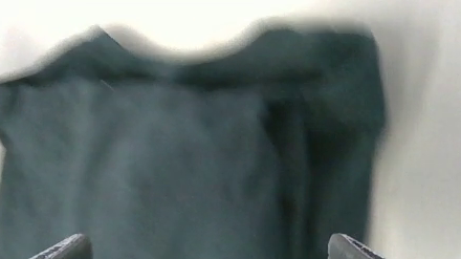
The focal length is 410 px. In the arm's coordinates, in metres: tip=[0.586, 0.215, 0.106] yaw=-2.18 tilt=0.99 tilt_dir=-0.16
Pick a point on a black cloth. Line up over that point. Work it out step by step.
Black cloth: at (210, 176)
Where the gripper would land: (261, 231)
Gap right in the image ≈ -0.023 m
Gap up in the image ≈ 0.024 m
Image right, in the arm's axes = (cos(yaw), sin(yaw)) = (cos(-2.18), sin(-2.18)) = (-0.572, -0.820)
Image up, in the arm's axes = (-sin(yaw), cos(yaw)) = (0.820, -0.572)
Move = gap right × image right + gap up × image up = -0.023 × (-0.572, -0.820) + 0.024 × (0.820, -0.572) = (0.033, 0.005) m
Goal = tip + move = (0.586, 0.215) + (0.033, 0.005) = (0.619, 0.220) m
Length of the move = √(0.033² + 0.005²) = 0.033 m
Lined up before the move (within 0.02 m)? 0.033 ≥ 0.02, so no
